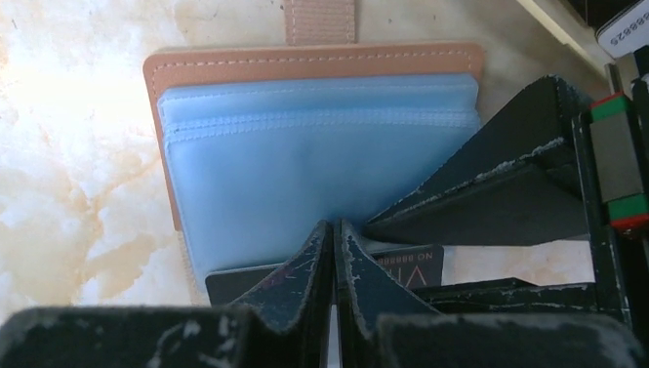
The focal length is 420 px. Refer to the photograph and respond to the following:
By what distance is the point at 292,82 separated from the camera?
0.130 meters

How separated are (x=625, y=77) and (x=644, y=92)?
0.038ft

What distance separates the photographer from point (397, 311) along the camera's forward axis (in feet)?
0.244

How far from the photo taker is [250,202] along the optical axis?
14.0 cm

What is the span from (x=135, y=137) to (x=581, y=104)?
0.127m

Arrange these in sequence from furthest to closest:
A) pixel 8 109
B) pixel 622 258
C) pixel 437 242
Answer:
pixel 437 242, pixel 8 109, pixel 622 258

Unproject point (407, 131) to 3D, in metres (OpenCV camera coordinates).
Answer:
(0.028, -0.018, 0.139)

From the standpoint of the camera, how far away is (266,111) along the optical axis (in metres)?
0.130

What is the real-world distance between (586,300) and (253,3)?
0.112 meters

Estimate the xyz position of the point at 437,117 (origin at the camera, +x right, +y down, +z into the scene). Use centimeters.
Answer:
(3.8, -2.2, 13.9)

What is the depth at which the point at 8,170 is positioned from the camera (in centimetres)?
13.2

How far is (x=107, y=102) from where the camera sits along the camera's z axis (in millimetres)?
128

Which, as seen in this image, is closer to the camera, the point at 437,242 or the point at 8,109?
the point at 8,109

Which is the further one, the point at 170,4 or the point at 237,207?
the point at 237,207

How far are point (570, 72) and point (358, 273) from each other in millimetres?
114

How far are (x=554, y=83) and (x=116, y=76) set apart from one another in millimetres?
121

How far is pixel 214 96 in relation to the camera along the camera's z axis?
12.6cm

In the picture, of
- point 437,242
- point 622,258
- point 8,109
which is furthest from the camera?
point 437,242

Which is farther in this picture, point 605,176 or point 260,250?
point 260,250

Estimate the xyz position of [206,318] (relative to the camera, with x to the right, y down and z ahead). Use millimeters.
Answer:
(-9, 11, 34)

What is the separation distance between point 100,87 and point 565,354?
0.437 feet

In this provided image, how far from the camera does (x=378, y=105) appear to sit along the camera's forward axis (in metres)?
0.135

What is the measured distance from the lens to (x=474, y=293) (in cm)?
10.1
